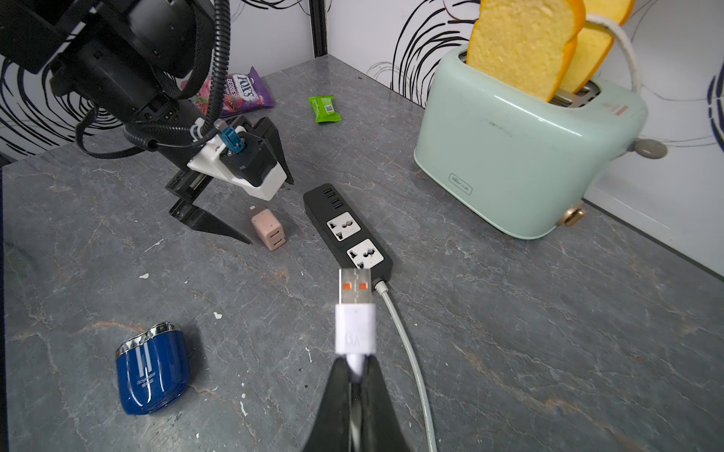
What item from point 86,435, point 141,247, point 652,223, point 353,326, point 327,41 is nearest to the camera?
point 353,326

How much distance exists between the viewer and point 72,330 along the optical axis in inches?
11.13

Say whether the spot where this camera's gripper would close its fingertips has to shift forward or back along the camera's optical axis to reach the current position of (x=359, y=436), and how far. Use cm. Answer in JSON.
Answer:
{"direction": "back", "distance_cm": 2.4}

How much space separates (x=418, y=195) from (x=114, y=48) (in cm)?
36.7

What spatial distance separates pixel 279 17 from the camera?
643mm

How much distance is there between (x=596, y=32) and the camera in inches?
9.94

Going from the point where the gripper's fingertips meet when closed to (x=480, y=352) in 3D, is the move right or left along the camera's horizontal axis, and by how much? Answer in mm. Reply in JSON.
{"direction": "right", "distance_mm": 137}

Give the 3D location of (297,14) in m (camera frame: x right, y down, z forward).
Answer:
(-0.152, -0.519, 0.668)

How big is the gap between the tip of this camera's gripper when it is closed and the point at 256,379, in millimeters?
215

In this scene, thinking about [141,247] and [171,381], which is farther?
[141,247]

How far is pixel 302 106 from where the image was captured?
0.55m

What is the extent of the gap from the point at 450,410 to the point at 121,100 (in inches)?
15.32

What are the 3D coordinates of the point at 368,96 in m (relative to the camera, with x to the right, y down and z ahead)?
(0.031, -0.276, 0.582)

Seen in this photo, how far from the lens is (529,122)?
0.26 meters

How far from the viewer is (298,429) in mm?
235

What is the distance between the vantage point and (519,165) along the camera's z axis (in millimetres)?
286

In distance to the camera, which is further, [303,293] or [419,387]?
[303,293]

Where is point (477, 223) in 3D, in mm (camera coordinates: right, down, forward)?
(183, -2, 376)

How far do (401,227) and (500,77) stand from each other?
0.20 m

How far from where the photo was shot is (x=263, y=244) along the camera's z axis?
13.79 inches

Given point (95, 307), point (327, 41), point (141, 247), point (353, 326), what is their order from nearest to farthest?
1. point (353, 326)
2. point (95, 307)
3. point (141, 247)
4. point (327, 41)

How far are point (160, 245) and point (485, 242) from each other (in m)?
0.45

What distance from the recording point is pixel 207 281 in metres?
0.32

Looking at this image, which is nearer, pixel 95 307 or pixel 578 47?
pixel 578 47

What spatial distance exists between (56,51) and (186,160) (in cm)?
9.9

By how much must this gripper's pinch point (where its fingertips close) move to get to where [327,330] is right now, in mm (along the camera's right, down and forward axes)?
(-32, 61, 191)

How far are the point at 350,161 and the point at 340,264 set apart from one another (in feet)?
0.65
